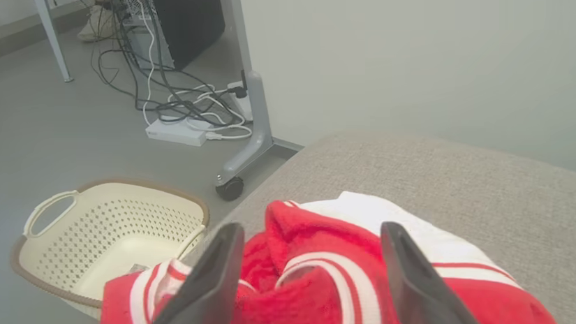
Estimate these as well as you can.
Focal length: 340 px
[request] What's the 3D distance the surface at (x=63, y=195) to the surface at (x=452, y=59)? Tell me briefly.
[reply] Roughly 0.73 m.
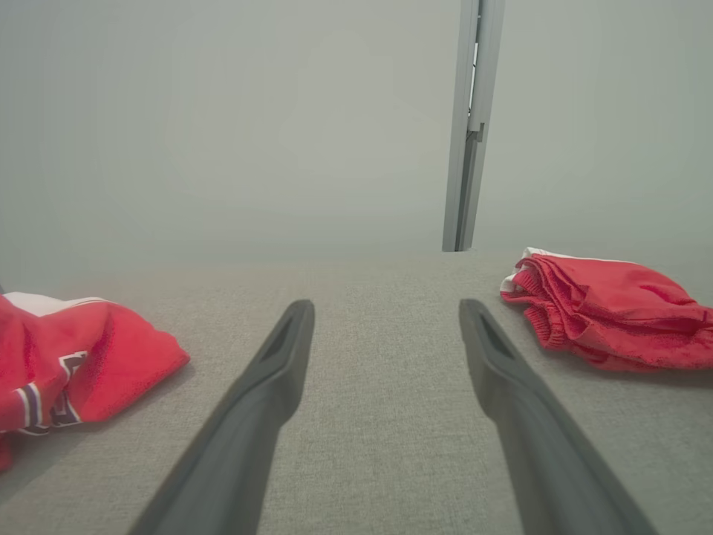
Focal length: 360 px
[request] What's the 3D distance the surface at (x=121, y=472) to the surface at (x=538, y=452)? Tell me briefly.
[reply] Roughly 0.24 m.
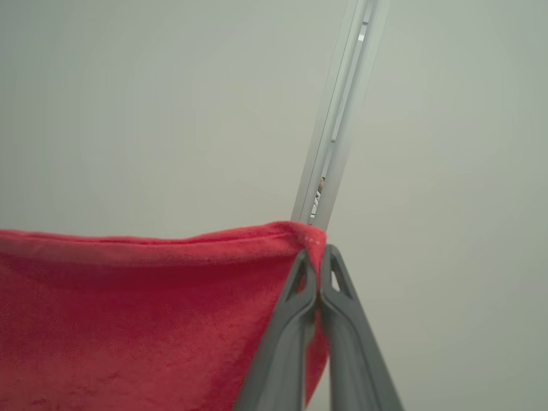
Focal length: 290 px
[request] What's the 3D distance the surface at (x=226, y=13) to the surface at (x=70, y=104)? Tell me briefly.
[reply] Roughly 0.44 m.
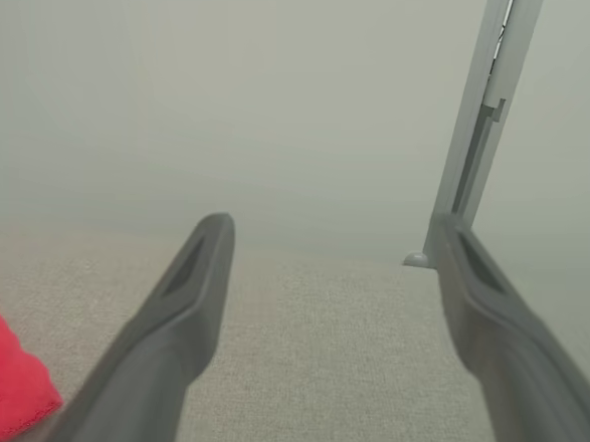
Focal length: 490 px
[request] What's the 3D distance the surface at (x=287, y=63) to the surface at (x=422, y=147)? Tell me briefly.
[reply] Roughly 0.23 m.
